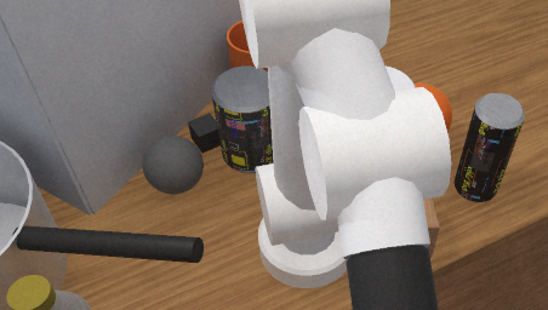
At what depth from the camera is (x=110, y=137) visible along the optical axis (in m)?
0.719

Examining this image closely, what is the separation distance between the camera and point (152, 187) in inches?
30.32

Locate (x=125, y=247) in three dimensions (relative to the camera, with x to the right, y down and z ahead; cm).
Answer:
(-12.5, 7.9, 55.9)

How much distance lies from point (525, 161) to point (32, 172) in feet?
1.909

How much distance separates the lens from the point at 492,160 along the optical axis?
0.668m

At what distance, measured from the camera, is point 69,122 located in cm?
65.8

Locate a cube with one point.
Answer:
[204,132]

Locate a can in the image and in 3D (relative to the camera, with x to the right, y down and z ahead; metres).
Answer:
(489, 147), at (0.227, -0.009, 0.655)

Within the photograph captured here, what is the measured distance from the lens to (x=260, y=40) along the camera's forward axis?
0.402m

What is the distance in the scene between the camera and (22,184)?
28.04 inches

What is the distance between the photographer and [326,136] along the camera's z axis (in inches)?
15.92

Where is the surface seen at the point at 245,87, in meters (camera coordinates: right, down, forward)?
(-0.030, -0.073, 0.714)

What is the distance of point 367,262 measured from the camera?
401mm
